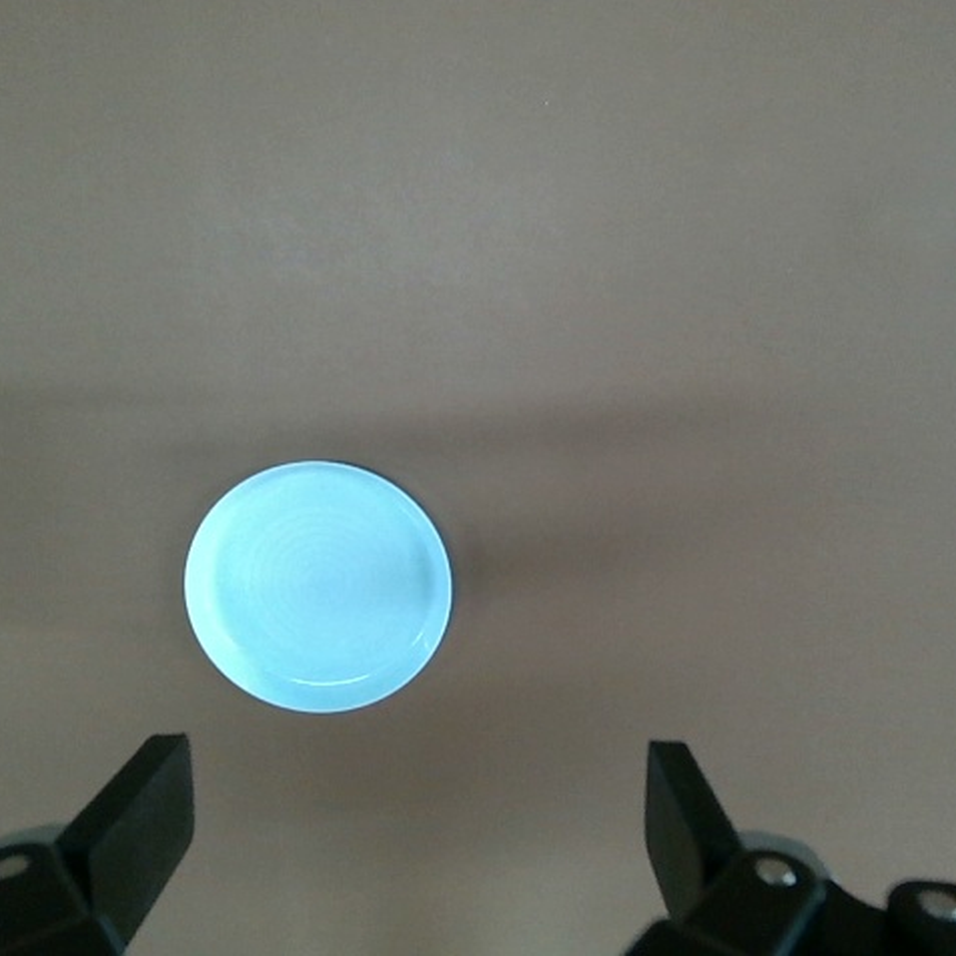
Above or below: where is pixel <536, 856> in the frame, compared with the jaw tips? Pixel <536, 856> appears below the jaw tips in the frame.
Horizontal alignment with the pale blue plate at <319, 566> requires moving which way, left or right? From what I can see, left.
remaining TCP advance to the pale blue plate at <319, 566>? 0.391 metres from the fingertips.
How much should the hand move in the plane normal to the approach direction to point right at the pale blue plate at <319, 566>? Move the gripper 0.099 metres left and 0.049 metres down.
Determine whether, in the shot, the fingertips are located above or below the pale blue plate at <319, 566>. In the shot, the fingertips are below the pale blue plate at <319, 566>.
